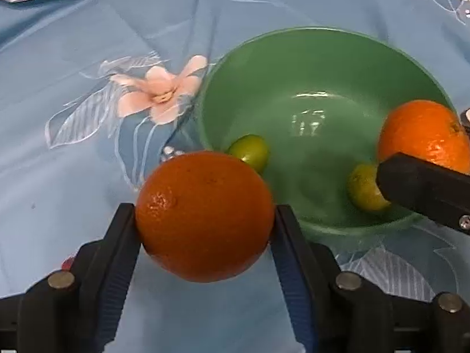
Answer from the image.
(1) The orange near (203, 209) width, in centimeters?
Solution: 4.3cm
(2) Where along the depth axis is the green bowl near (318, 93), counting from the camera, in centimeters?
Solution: 34.1cm
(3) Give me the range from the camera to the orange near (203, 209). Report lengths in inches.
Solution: 3.9in
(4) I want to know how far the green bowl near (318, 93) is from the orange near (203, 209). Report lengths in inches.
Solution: 10.7in
